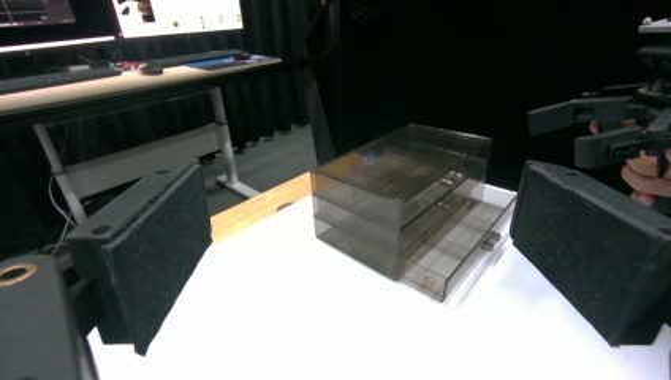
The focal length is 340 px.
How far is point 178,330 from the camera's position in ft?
1.125

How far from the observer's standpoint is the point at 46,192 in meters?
1.569

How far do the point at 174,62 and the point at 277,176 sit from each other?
920mm

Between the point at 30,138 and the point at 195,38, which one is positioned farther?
the point at 195,38

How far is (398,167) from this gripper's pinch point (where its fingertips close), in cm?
40.7

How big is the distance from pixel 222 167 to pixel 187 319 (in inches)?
82.28

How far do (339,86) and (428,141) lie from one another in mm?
1079

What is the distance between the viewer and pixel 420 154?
543 millimetres

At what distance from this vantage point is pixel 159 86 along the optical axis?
1.083 meters

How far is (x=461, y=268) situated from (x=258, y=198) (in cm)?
36.8

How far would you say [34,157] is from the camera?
1.583 meters

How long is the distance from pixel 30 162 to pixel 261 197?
157.6 cm

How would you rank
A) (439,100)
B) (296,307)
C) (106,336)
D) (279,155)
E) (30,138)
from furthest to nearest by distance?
(279,155), (30,138), (439,100), (296,307), (106,336)

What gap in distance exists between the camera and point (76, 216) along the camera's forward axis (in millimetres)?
1477

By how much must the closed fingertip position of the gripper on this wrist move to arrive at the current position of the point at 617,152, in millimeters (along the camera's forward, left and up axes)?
(137, -198, 33)

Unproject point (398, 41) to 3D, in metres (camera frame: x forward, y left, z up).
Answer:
(1.283, -0.240, 0.553)

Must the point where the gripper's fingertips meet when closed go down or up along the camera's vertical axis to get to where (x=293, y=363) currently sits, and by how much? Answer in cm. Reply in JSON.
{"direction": "down", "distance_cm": 14.9}

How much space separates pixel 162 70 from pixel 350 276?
49.08 inches

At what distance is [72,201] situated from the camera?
1.444m

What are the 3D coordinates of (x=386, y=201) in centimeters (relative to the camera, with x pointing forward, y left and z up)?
(35.4, -5.5, -1.3)

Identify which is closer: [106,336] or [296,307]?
[106,336]

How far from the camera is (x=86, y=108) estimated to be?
935 millimetres

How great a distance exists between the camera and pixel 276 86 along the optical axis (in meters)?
2.684

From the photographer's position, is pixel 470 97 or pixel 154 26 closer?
pixel 470 97

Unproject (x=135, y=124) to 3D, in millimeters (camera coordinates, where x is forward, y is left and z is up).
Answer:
(1925, 1122, 367)

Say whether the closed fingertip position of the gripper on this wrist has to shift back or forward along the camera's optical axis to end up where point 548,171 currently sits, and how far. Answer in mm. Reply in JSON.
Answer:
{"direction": "back", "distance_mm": 28}

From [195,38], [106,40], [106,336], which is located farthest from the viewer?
[195,38]
